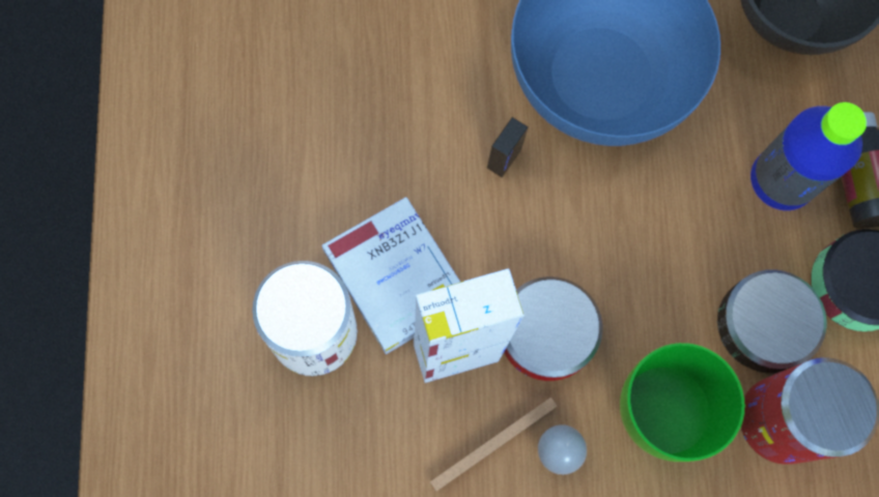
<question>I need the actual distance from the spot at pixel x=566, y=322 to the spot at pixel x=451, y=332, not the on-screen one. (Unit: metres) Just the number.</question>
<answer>0.199</answer>
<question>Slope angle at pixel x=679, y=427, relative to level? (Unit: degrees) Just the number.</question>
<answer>0</answer>
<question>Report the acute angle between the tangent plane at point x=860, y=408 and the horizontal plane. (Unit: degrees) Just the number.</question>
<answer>0</answer>
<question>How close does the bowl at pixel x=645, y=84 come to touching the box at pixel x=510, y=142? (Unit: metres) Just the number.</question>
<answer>0.017</answer>
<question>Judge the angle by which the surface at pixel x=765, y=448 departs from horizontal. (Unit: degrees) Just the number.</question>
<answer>90</answer>
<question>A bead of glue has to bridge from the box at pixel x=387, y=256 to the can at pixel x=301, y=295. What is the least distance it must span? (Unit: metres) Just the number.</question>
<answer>0.006</answer>
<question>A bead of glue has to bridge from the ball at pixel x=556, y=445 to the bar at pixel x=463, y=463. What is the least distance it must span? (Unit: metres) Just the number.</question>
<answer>0.013</answer>
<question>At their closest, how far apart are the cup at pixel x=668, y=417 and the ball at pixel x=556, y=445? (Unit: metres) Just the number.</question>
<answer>0.034</answer>
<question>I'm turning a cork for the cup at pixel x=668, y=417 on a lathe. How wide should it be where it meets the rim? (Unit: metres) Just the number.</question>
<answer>0.088</answer>
